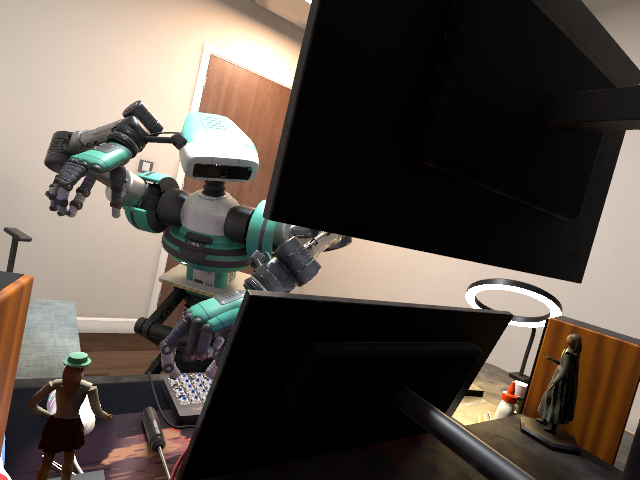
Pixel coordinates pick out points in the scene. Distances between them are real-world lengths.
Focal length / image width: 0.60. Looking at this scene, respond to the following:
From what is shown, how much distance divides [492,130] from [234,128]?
96.7 cm

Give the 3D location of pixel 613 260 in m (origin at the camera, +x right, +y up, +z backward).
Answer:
(1.223, -0.085, -1.631)

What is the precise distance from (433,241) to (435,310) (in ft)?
0.55

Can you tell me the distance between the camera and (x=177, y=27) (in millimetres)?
2522

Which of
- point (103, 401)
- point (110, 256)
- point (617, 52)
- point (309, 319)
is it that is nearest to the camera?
point (309, 319)

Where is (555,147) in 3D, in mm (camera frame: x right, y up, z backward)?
(261, 102, -433)

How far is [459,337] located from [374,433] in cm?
19.5

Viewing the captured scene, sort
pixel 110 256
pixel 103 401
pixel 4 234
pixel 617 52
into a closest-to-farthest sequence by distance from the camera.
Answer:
pixel 617 52 → pixel 103 401 → pixel 4 234 → pixel 110 256

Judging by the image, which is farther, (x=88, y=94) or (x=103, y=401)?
(x=88, y=94)

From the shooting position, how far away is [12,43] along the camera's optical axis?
6.901 feet

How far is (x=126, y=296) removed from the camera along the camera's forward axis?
2666 mm

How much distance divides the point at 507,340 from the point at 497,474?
68.95 inches

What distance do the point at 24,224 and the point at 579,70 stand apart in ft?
8.97

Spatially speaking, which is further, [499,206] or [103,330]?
[103,330]

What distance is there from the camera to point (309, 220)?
30.5 cm

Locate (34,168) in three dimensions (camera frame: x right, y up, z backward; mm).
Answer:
(-1647, 413, -2258)

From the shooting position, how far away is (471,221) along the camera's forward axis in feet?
1.37

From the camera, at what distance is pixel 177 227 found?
4.055 feet

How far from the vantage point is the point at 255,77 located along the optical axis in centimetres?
286.6

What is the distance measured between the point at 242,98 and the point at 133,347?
1.86 m

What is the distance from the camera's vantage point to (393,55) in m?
0.32

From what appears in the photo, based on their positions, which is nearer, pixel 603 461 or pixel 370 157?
pixel 370 157

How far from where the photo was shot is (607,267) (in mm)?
1645
